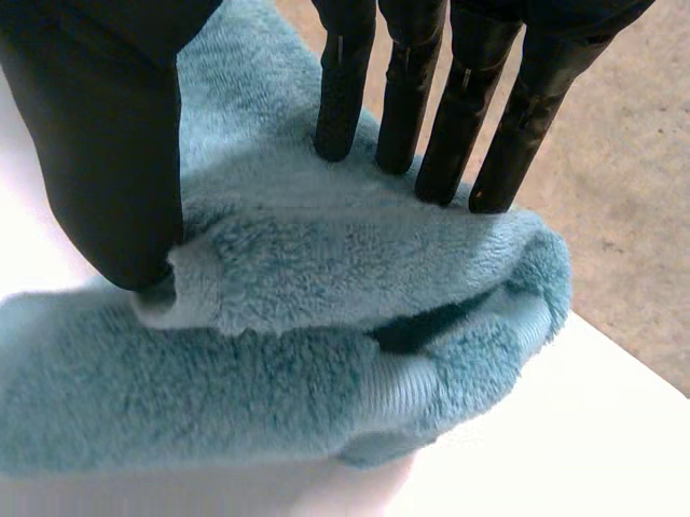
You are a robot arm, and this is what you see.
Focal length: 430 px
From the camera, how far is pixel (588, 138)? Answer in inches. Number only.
23.5

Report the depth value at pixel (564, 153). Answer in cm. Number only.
61.3

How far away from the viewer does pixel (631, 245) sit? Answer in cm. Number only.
60.5

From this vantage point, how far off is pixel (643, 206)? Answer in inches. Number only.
23.2

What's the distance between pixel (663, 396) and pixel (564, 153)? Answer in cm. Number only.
35.0

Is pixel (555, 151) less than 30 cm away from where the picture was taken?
no

